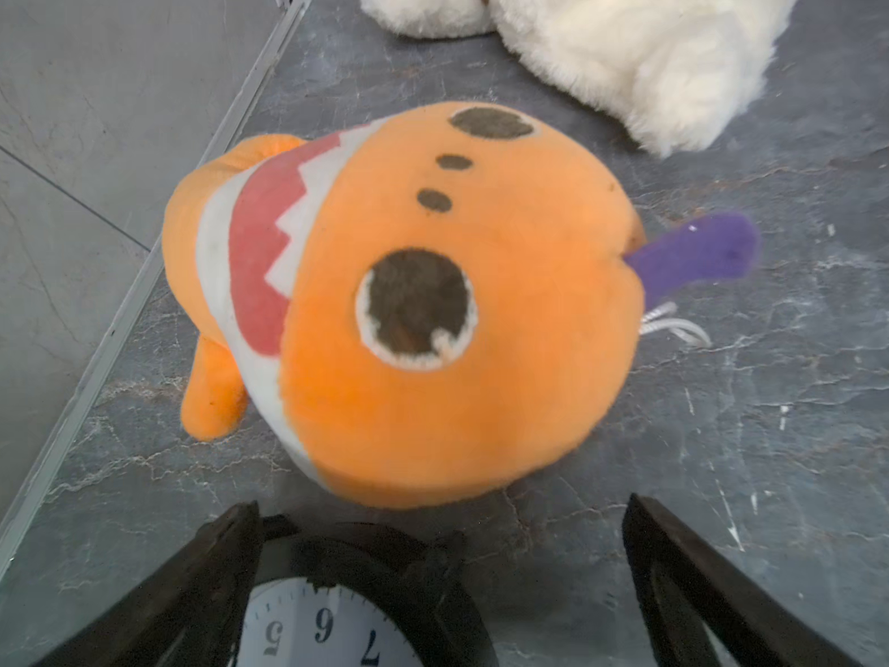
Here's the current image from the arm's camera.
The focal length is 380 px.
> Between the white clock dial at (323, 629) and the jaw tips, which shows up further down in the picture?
The white clock dial at (323, 629)
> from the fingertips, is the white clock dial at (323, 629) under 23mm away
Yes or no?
No
